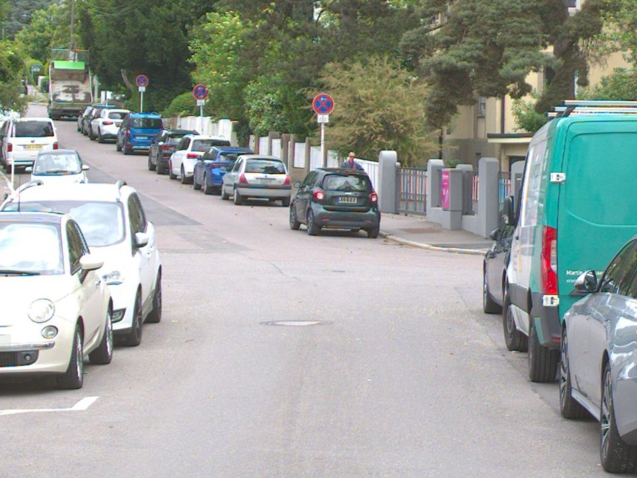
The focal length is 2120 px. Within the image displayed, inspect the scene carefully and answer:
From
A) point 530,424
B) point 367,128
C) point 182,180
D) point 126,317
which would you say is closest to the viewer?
point 530,424

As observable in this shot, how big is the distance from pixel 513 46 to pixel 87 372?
30022mm

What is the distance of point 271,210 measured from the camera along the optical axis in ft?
187

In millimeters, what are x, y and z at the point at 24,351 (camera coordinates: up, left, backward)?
(-912, 2383, -17337)

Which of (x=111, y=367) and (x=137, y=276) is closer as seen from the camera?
(x=111, y=367)

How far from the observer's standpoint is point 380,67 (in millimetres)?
64183

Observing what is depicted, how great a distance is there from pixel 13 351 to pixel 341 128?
170 feet

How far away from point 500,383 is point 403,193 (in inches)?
1589

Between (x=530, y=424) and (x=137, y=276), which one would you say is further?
(x=137, y=276)

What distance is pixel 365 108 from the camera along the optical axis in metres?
65.1

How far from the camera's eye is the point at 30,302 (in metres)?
17.7

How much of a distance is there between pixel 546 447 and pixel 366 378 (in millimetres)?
4729

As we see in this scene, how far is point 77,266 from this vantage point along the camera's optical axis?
1838cm

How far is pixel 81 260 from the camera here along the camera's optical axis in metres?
18.4

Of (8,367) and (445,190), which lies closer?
(8,367)

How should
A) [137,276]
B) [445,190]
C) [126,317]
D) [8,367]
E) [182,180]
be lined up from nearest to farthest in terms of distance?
[8,367]
[126,317]
[137,276]
[445,190]
[182,180]

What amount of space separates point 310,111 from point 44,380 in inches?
2113

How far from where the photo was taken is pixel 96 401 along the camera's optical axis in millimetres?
17087

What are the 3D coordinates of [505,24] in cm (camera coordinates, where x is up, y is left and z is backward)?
(466, -410, -4638)

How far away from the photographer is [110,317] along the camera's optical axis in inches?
749

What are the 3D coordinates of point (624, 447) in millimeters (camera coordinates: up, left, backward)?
(-1213, -1791, -12368)

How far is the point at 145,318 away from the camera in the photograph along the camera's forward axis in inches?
864

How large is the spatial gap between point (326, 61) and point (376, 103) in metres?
2.48
